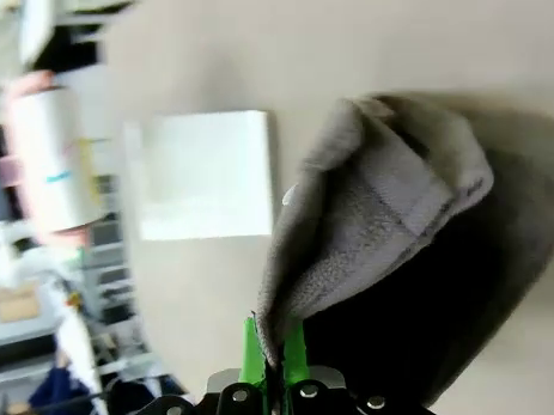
Work out which of pixel (288, 95) and pixel (196, 84) is closer to the camera. Pixel (288, 95).
Need the closer of pixel (25, 83) and pixel (13, 304) to the camera. Pixel (25, 83).
Pixel (455, 47) is how far from the camera? Around 21.7 centimeters.
Determine whether pixel (547, 251) is located at a distance greater than 9.4 centimeters from the camera. Yes.
Check whether the distance from the camera to pixel (23, 368) is below 770 centimeters. Yes.
